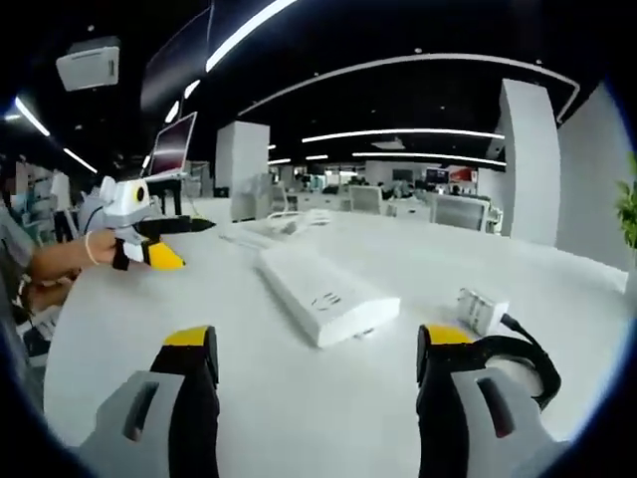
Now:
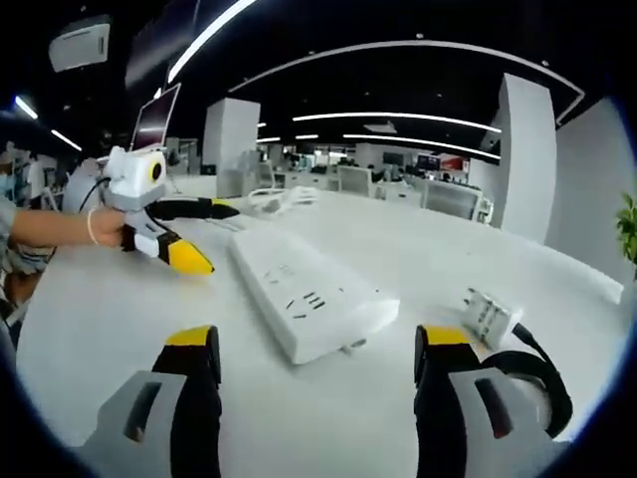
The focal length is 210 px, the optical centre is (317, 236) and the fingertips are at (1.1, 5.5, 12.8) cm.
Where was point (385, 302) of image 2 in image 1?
[387, 300]
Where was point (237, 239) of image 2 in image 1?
[263, 257]
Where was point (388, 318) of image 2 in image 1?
[390, 313]
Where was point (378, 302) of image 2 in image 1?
[380, 300]
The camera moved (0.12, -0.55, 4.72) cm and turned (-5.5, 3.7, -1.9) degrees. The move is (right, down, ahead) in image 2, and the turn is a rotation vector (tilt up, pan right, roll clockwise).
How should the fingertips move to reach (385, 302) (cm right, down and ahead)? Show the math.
In image 1: (387, 300)
Lens distortion: small
With the camera's turn undone = (387, 300) rotated by (5.5, -3.7, 1.9) degrees = (369, 280)
Disparity in y = 280 - 302 = -22 px
Pixels from centre = 280 - 236 = 44 px
Depth = (focal length × move down - pixels from centre × move ahead) / disparity = (210 × (-0.55) - 44 × 4.72) / (-22) = (-115.5 - 207.68) / (-22) = -323.18 / (-22) = 14.7 cm
Right of the camera ≈ 5.2 cm
Down from the camera ≈ 4.9 cm
From the fingertips = (right, down, depth) - fingertips = (5.2, 4.9, 14.7) - (1.1, 5.5, 12.8) = (4.1, -0.6, 1.9) cm
Would closing now pinch that exact spot? no
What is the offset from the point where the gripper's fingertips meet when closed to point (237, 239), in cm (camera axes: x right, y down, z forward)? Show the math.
In image 1: (263, 257)
Lens distortion: too large to triangulate
Depth by eye ≈ 25.5 cm
Right of the camera ≈ -10.2 cm
Down from the camera ≈ 0.3 cm
From the fingertips = (right, down, depth) - fingertips = (-10.2, 0.3, 25.5) - (1.1, 5.5, 12.8) = (-11.3, -5.2, 12.7) cm
Would closing now pinch that exact spot? no
